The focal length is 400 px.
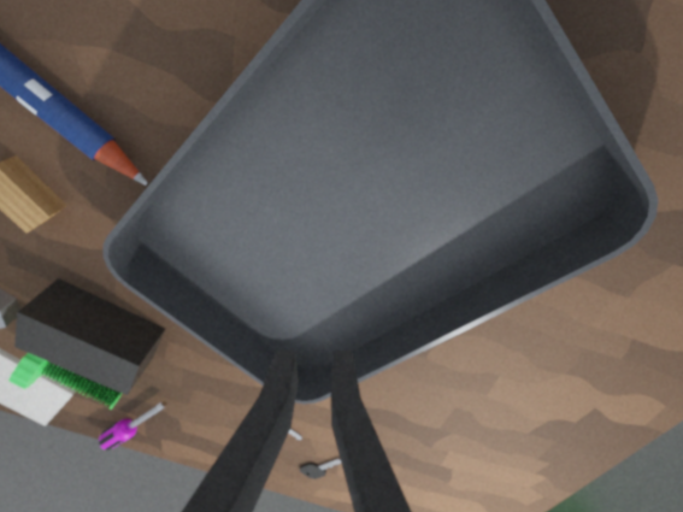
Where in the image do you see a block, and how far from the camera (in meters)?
[19, 193], 0.251 meters

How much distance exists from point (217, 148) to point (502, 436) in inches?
12.99

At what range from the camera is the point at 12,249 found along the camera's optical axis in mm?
303

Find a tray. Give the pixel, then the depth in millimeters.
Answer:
(386, 177), 225 millimeters

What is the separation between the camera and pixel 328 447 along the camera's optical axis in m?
0.397

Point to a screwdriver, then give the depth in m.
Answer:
(124, 429), 0.405 m

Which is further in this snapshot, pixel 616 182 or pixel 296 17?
pixel 616 182

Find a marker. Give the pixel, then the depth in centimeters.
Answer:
[41,98], 21.4 centimeters

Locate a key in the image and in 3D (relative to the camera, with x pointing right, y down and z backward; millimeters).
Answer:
[317, 469], at (-25, 224, -417)

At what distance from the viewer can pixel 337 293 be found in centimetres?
27.8

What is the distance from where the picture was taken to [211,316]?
29.3cm

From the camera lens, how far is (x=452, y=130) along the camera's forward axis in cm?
20.5

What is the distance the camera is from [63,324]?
0.291 m

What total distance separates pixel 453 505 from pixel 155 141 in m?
0.451

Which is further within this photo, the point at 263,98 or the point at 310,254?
the point at 310,254

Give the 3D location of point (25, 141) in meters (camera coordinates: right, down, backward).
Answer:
(-0.196, -0.071, -0.248)

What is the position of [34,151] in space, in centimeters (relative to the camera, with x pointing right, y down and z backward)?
(-19.4, -6.6, -25.2)

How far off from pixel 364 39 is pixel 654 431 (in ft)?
1.205

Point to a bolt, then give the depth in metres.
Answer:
[37,366], 0.318 metres

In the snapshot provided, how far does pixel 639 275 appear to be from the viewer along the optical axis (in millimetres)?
240

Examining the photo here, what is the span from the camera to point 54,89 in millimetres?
221

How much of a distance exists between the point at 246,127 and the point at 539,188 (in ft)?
0.540
